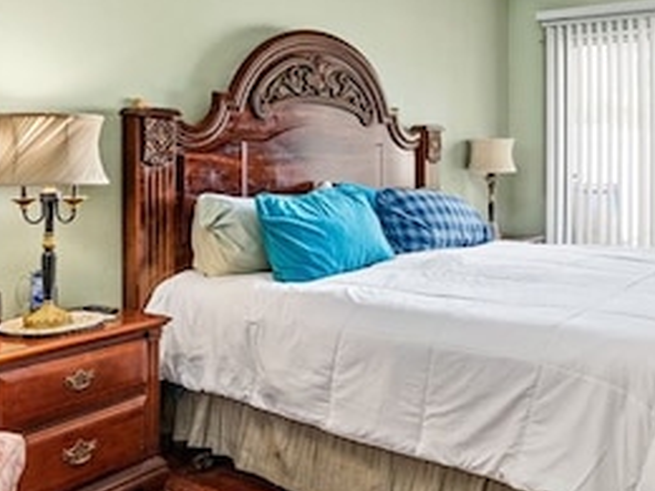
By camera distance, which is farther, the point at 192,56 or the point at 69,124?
the point at 192,56

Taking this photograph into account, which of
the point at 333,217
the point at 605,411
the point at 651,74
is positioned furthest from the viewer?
the point at 651,74

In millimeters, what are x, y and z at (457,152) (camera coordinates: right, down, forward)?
(930, -666, 4884)

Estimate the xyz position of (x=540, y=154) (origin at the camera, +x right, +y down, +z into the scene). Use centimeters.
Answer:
(164, -70, 519)

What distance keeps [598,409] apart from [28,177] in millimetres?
1815

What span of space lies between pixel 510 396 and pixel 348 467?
71 cm

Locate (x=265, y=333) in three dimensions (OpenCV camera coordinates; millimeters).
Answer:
(-192, 291, 2596)

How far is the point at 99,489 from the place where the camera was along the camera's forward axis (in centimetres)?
250

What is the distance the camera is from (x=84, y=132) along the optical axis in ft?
8.00

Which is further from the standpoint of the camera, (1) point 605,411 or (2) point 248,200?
(2) point 248,200

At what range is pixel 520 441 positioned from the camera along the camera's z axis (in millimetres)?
1918

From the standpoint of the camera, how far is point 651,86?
4.52 meters

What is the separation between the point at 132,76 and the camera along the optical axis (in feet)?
10.1

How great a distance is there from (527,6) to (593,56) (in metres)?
0.72

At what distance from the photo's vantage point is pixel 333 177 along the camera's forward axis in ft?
12.6

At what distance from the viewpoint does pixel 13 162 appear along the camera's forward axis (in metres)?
2.38

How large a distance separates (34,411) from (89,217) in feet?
2.97

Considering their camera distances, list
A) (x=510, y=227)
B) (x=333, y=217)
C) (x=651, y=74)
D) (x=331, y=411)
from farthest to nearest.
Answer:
(x=510, y=227), (x=651, y=74), (x=333, y=217), (x=331, y=411)

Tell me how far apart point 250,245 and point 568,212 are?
2.90 metres

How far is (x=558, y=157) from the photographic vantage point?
5.04m

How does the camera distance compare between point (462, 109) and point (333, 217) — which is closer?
point (333, 217)

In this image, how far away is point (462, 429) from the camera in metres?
2.04

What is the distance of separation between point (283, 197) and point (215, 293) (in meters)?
0.62
